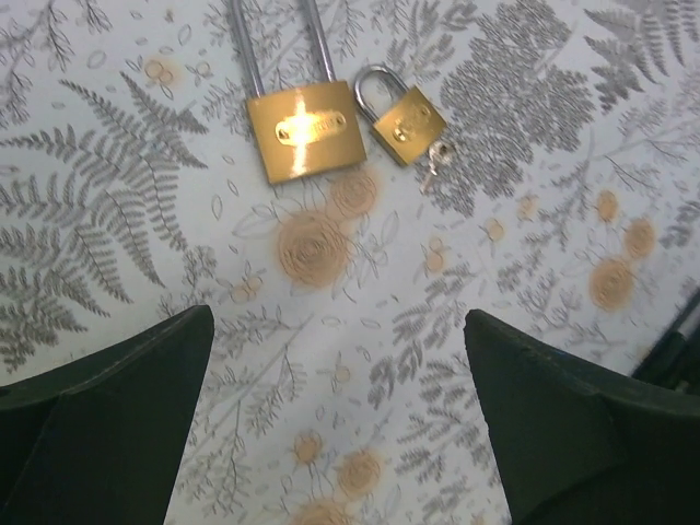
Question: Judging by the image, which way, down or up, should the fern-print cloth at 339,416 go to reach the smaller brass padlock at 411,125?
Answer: Up

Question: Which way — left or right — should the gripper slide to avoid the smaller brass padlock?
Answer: Left

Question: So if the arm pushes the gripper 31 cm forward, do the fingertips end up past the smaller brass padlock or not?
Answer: Yes

